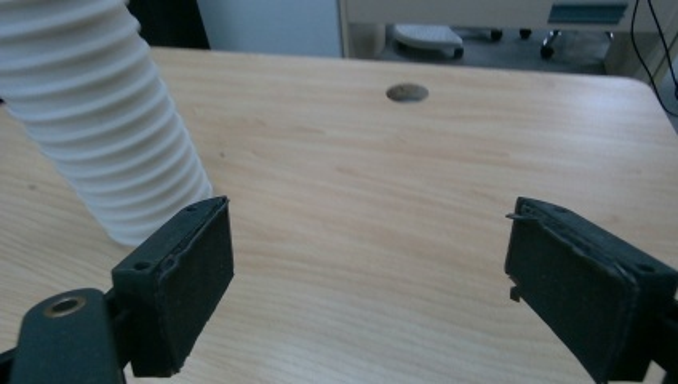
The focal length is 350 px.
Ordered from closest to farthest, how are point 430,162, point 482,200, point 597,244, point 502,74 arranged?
point 597,244 → point 482,200 → point 430,162 → point 502,74

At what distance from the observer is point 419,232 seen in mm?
250

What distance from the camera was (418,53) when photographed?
77.66 inches

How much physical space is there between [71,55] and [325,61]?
1.193 ft

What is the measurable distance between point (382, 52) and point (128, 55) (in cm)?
202.3

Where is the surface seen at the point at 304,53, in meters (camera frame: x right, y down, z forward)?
(-0.163, -0.668, 1.681)

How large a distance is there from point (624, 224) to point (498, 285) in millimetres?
109

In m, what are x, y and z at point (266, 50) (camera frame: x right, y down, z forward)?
(-0.362, -0.710, 1.743)

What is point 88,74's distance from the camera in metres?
0.187

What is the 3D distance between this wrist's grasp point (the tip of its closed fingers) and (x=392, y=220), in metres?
0.153

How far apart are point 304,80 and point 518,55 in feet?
5.887

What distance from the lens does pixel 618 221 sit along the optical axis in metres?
0.243

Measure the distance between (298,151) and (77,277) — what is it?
20.2cm

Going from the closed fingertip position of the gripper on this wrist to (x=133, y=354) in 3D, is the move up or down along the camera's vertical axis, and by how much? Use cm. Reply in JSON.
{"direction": "down", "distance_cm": 2.5}

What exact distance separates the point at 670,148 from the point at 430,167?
0.673ft

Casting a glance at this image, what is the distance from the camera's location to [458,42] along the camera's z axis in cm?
185.6

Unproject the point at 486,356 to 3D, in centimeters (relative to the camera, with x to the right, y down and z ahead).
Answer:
(7.9, 8.7, 18.3)

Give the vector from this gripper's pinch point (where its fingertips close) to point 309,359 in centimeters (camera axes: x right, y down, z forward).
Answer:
(-2.5, 8.6, 7.8)

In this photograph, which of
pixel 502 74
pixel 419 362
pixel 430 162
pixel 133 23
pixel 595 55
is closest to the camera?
pixel 419 362

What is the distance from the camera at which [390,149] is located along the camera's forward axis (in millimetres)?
329

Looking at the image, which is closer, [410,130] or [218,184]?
[218,184]

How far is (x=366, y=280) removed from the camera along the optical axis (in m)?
0.224

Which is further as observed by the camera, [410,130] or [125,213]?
[410,130]

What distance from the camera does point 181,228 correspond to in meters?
0.080

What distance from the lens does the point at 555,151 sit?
0.306 metres

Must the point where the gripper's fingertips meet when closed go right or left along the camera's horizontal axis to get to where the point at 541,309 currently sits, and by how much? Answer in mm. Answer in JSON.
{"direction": "right", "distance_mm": 40}

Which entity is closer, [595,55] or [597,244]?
[597,244]
